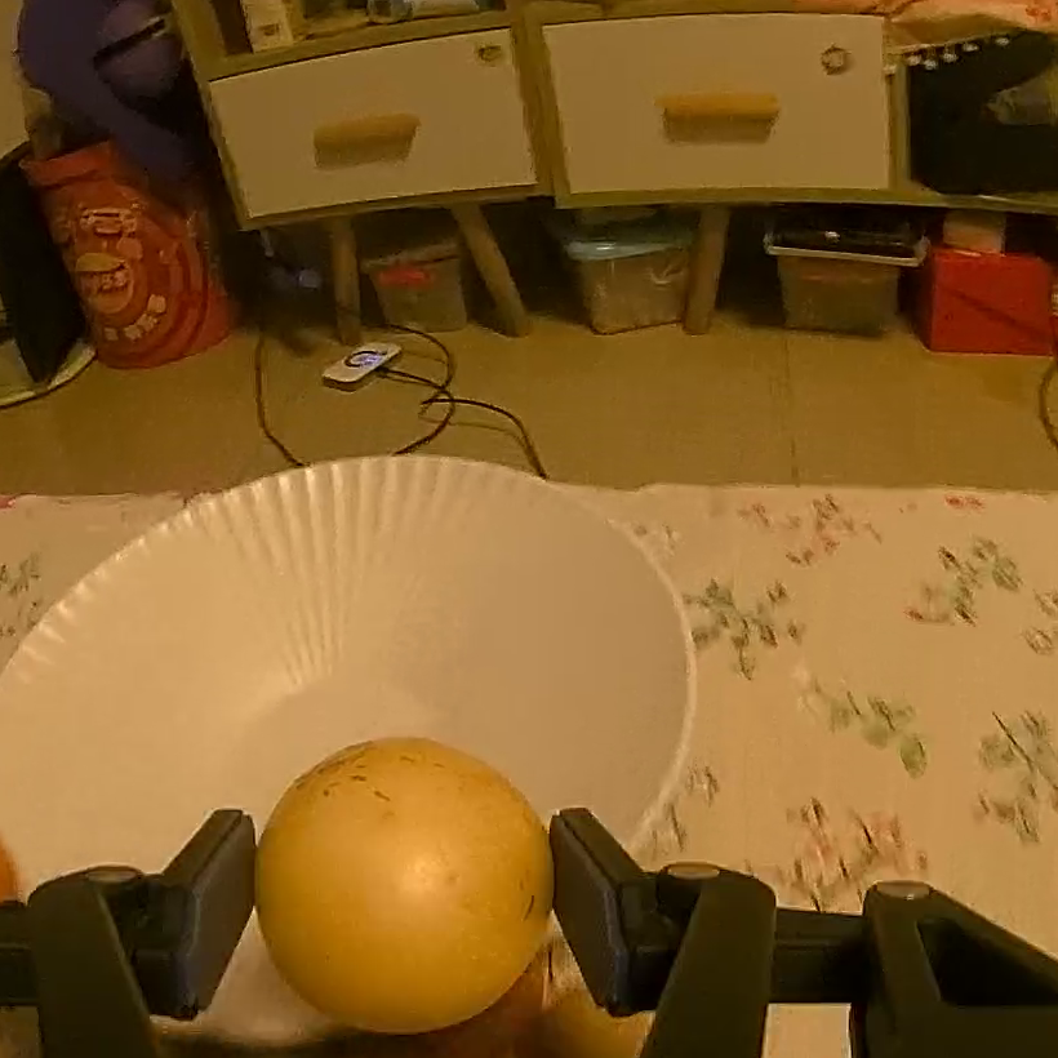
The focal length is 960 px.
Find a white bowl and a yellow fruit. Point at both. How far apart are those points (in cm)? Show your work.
White bowl: at (303, 616), depth ~ 32.9 cm
Yellow fruit: at (404, 861), depth ~ 13.0 cm
Gap across the image ~ 4.7 cm
Depth gap = 32.9 - 13.0 = 19.9 cm
Straight-line distance = sqrt(gap across the image**2 + depth gap**2) = sqrt(4.7**2 + 19.9**2) = 20.4 cm
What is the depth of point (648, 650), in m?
0.256
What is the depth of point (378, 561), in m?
0.330
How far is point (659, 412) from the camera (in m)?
0.993
